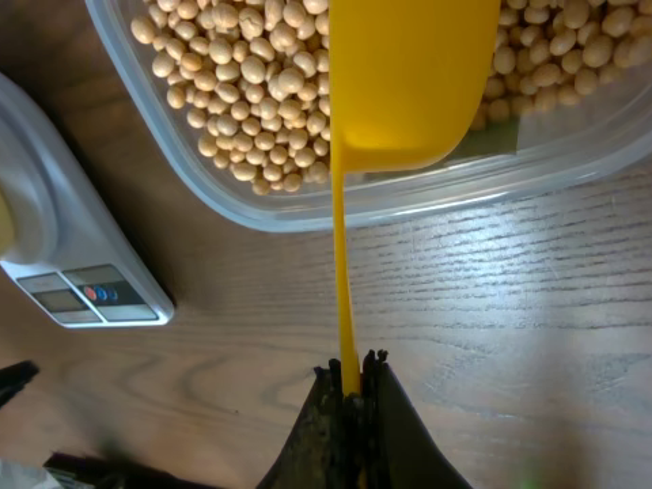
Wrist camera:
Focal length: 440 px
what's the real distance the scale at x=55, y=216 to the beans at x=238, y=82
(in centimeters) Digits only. 21.1
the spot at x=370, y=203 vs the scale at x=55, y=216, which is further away scale at x=55, y=216
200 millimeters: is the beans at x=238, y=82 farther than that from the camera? no
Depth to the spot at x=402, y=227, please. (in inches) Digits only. 8.6
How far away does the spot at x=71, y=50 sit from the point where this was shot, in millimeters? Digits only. 248
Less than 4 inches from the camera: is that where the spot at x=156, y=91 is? no
